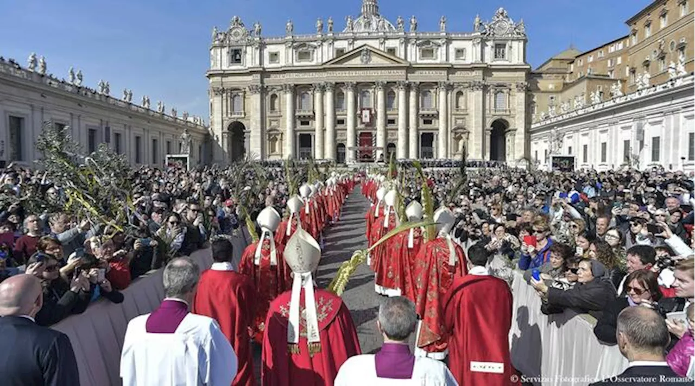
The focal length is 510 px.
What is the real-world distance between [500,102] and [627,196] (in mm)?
53252

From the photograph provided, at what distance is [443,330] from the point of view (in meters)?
5.39

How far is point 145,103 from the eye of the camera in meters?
48.5

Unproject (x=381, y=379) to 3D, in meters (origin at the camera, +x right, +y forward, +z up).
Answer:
(0.18, 2.64, -0.96)

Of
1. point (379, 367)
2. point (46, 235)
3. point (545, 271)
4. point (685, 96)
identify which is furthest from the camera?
point (685, 96)

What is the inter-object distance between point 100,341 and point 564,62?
75127mm

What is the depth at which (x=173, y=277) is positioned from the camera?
3.42 m

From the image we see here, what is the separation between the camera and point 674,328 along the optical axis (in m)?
3.44

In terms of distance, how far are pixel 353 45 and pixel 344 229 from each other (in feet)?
165

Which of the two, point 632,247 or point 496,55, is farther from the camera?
point 496,55

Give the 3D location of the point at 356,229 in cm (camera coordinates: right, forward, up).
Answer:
(31, 1775, -127)

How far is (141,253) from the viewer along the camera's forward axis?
662 cm

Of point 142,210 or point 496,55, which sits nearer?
point 142,210

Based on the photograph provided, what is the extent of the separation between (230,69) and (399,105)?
2207 centimetres

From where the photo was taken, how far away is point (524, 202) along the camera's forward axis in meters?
14.3

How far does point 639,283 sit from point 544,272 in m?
1.89

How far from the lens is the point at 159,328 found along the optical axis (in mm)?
3295

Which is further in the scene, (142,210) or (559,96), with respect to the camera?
(559,96)

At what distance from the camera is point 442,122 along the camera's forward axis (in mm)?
62875

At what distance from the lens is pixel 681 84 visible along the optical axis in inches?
1056

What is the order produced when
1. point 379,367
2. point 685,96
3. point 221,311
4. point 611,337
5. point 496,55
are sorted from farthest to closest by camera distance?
point 496,55
point 685,96
point 221,311
point 611,337
point 379,367

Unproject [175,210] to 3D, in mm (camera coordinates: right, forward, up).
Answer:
(-3434, 10188, -358)

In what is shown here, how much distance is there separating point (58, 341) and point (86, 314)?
7.00 feet
